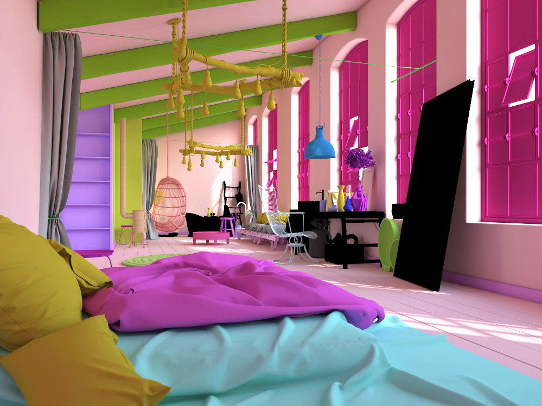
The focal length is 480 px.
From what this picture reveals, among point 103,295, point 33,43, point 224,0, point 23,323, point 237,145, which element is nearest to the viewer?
point 23,323

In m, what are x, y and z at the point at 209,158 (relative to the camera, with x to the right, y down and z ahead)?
(-2.01, -1.46, 15.61)

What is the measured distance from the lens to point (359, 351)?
240cm

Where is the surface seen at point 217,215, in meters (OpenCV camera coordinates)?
(-1.73, 0.41, 15.67)

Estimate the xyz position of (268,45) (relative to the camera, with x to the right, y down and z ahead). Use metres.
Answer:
(-0.03, -2.51, 7.67)

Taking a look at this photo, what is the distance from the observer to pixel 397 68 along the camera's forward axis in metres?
7.13

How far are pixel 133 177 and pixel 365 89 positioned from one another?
630 cm

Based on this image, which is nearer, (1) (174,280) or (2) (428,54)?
(1) (174,280)

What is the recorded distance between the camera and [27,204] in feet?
14.3

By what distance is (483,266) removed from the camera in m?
5.10

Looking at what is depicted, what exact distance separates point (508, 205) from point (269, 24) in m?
4.51

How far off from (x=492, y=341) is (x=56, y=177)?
4.35m

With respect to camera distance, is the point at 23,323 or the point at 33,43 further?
the point at 33,43

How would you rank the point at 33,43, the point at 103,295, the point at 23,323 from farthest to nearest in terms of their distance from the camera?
1. the point at 33,43
2. the point at 103,295
3. the point at 23,323

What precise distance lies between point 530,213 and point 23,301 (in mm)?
4538

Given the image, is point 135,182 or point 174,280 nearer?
point 174,280

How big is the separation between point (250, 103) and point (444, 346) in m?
11.5

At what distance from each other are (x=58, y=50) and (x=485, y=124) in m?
4.73

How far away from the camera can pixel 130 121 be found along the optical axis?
11808 millimetres

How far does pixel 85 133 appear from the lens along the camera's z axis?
9.46 meters

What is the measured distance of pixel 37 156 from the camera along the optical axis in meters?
4.84

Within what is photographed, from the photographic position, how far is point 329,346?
2381 millimetres

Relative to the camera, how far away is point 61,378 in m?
1.76
